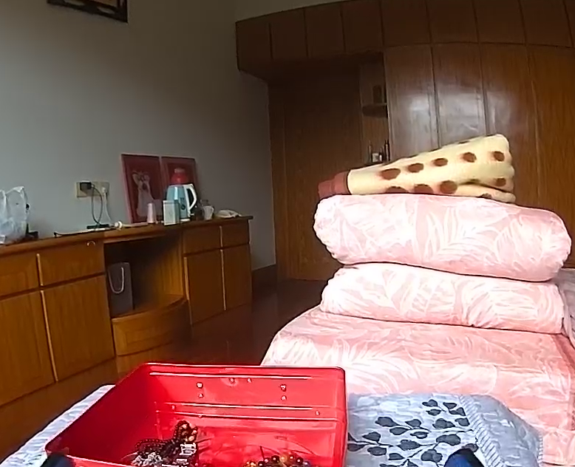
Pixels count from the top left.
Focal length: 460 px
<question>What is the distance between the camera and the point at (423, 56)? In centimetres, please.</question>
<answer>340.0 cm</answer>
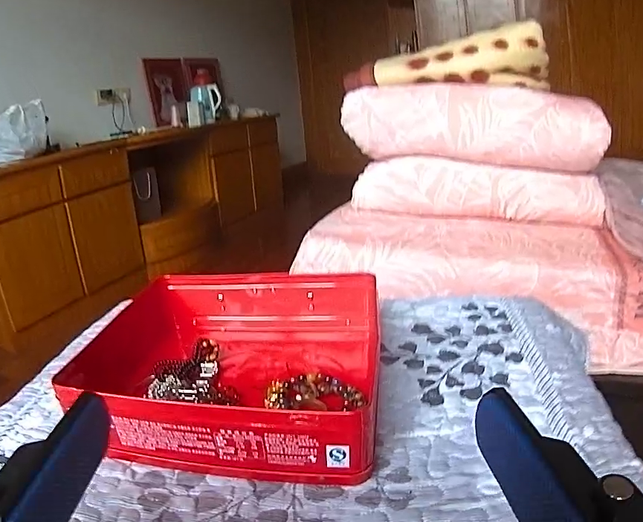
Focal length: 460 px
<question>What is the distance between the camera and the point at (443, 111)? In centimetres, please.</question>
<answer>98.1 cm</answer>
